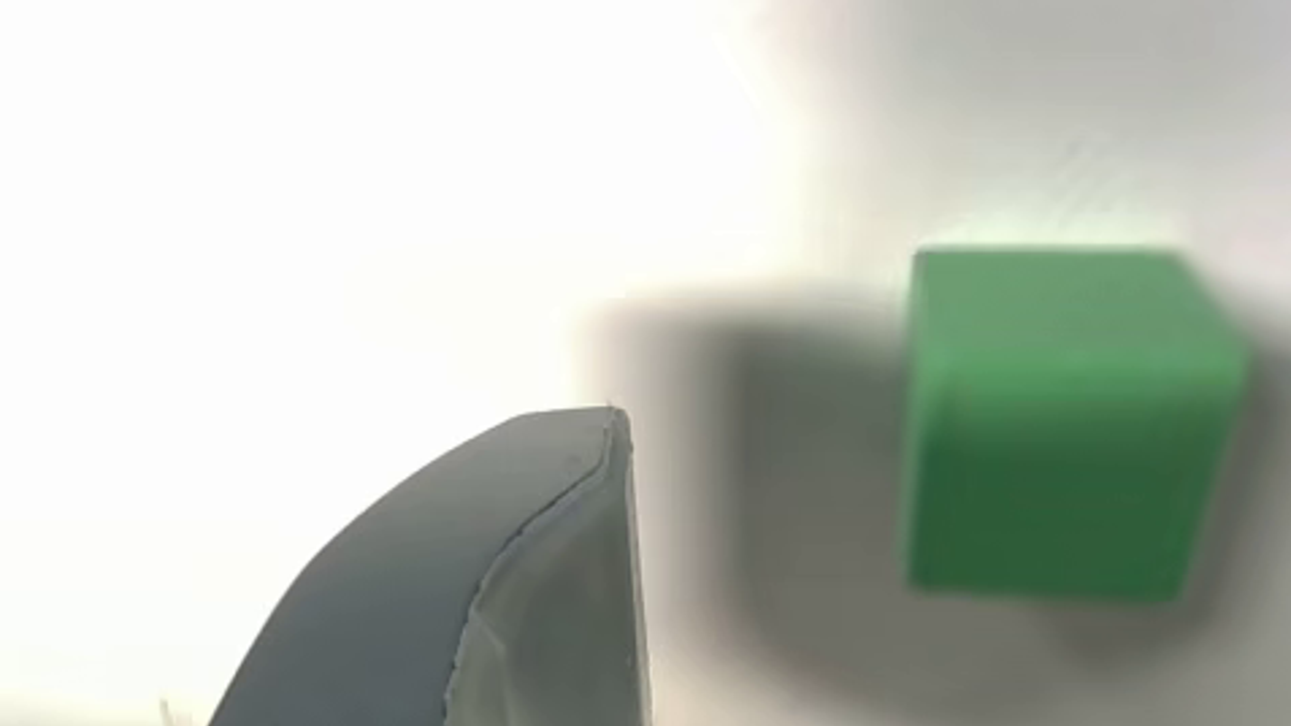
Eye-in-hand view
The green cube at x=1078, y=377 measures 4.0 centimetres across.
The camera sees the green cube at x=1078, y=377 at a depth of 13.5 centimetres.
